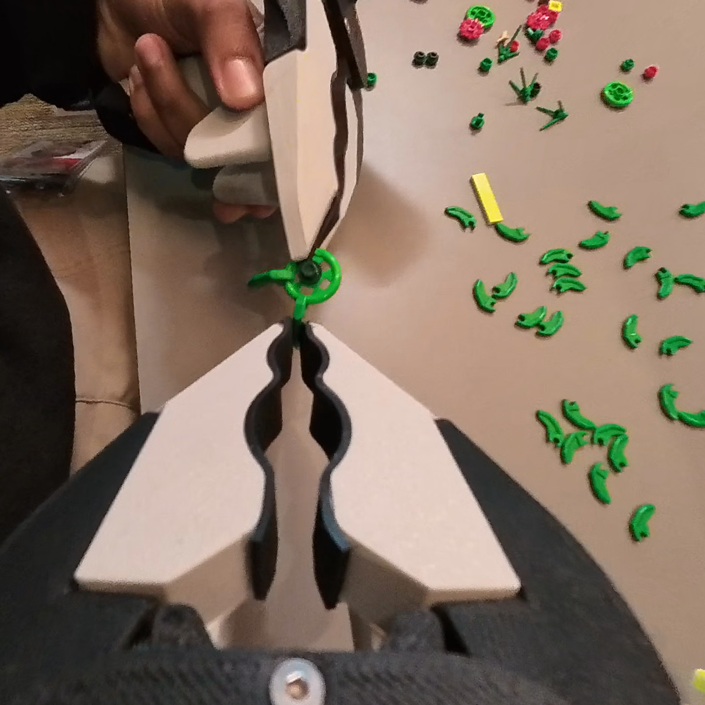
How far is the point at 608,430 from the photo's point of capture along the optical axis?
249 millimetres

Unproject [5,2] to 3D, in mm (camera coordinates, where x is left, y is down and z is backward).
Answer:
(159, -159, -201)

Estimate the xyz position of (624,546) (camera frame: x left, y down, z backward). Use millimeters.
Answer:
(-124, 91, -234)

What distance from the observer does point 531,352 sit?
0.847ft

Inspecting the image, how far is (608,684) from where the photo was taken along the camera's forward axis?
5.7 centimetres

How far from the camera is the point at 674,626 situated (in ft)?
0.741

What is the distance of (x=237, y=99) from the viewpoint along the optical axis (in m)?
0.165

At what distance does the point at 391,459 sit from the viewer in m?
0.085

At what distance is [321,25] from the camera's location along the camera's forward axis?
17.0cm

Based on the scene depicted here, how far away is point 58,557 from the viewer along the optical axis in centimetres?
6.2

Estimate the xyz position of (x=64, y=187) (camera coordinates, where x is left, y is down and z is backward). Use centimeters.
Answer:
(18.8, -10.6, -28.6)

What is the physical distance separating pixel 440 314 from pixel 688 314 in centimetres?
13.9

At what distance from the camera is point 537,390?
0.252m

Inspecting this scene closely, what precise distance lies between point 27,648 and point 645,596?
0.843 feet
